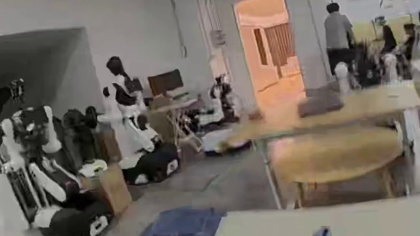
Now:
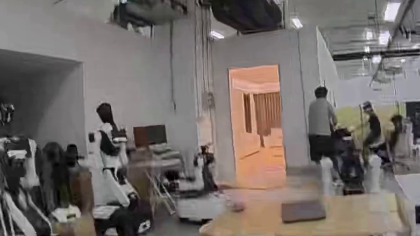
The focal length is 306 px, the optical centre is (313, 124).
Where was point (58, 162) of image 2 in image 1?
[79, 126]
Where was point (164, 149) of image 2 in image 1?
[182, 93]
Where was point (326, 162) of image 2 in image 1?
[341, 69]
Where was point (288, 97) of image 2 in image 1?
[298, 23]
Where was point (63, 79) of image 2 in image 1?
[69, 50]
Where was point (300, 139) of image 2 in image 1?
[316, 62]
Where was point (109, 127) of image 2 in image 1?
[122, 78]
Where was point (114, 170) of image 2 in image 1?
[134, 119]
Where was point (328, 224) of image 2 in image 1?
[346, 111]
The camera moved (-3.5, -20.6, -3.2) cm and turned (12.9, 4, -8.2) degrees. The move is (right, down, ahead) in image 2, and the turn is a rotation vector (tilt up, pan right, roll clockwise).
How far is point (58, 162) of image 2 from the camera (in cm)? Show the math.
In image 1: (79, 126)
Lens distortion: too large to triangulate
Estimated depth: about 327.5 cm
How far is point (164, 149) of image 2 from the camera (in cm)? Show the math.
In image 1: (182, 93)
Lens distortion: too large to triangulate
Estimated depth: about 520.4 cm
